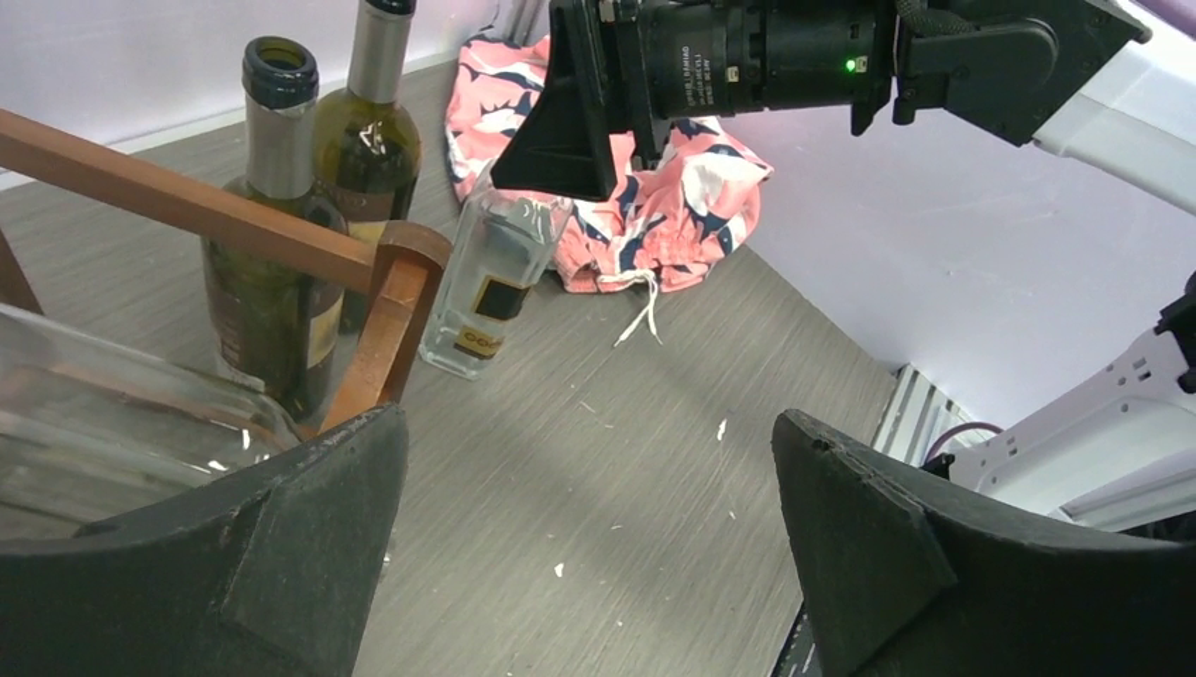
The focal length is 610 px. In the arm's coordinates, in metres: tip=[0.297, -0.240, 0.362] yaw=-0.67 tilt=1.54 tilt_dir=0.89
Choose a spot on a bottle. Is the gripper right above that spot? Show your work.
Bottle: pixel (367, 134)
Where the gripper would land: (398, 666)
Error right in the image ≈ -0.096 m
Error up in the image ≈ 0.248 m
Image right, in the arm's axes = (cos(yaw), sin(yaw)) = (cos(-0.67), sin(-0.67)) = (0.784, -0.621)
Image up, in the arm's axes = (-sin(yaw), cos(yaw)) = (0.621, 0.784)
Move = error right * image right + error up * image up = -0.096 * (0.784, -0.621) + 0.248 * (0.621, 0.784) = (0.079, 0.254) m
Goal = tip + move = (0.297, -0.240) + (0.079, 0.254) = (0.376, 0.014) m
Length of the move = sqrt(0.079^2 + 0.254^2) = 0.266 m
Lined up (within 0.02 m)? 0.266 >= 0.02, so no
